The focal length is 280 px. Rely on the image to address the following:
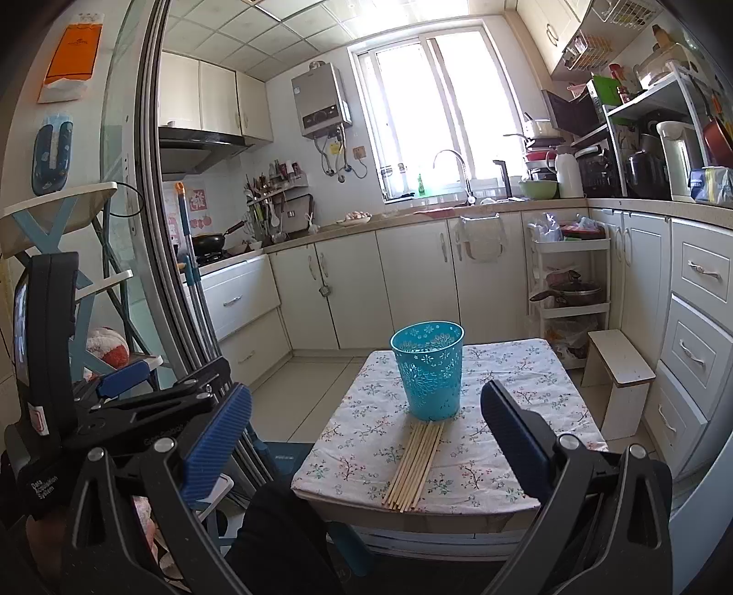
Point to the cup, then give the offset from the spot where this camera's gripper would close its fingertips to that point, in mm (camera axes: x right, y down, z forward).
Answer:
(429, 370), offset (103, 68, 319)

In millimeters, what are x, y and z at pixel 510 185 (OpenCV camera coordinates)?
(930, -787, 1530)

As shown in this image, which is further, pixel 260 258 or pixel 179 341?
pixel 260 258

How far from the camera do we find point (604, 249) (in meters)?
0.868

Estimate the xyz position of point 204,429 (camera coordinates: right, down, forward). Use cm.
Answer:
(-5.5, 4.1, 7.7)

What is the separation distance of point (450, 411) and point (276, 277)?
146.9 centimetres

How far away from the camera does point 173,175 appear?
1.477 m

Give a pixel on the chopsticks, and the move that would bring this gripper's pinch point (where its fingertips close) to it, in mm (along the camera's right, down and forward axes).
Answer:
(415,462), offset (77, 213, 267)

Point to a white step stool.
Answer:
(621, 371)

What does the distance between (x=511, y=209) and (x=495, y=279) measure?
0.354 metres

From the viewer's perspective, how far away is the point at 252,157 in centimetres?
200.6

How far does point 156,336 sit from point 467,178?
5.723 ft

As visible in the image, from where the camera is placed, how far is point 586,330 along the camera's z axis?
1006 mm

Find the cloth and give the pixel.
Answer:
(500, 462)

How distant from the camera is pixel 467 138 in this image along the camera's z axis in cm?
158.3

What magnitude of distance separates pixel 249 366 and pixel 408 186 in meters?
1.565

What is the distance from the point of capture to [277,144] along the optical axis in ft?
6.306

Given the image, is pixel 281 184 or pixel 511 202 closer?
pixel 511 202

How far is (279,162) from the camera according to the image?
77.12 inches

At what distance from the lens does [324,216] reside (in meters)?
2.019

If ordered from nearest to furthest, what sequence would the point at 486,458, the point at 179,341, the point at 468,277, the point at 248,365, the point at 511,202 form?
the point at 486,458
the point at 179,341
the point at 511,202
the point at 468,277
the point at 248,365
